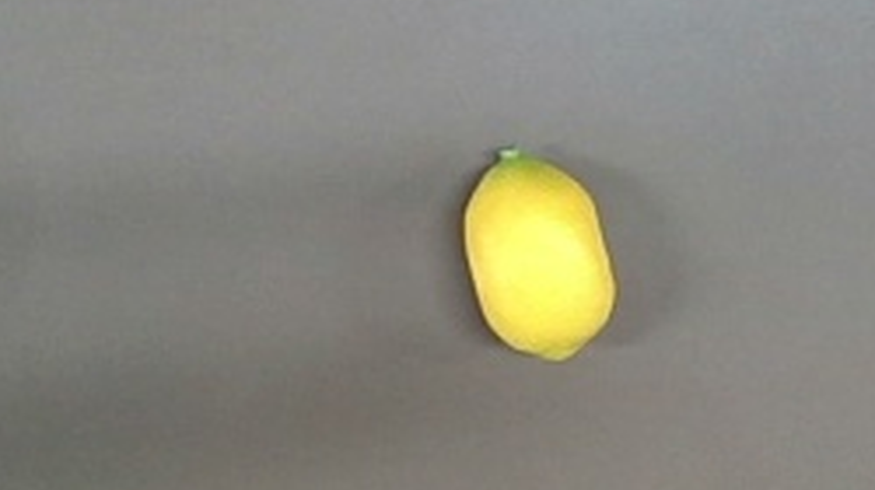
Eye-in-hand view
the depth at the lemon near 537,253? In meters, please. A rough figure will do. 0.56 meters
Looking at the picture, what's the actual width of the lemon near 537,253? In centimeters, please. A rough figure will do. 6 centimeters
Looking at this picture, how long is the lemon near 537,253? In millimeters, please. 91 millimeters
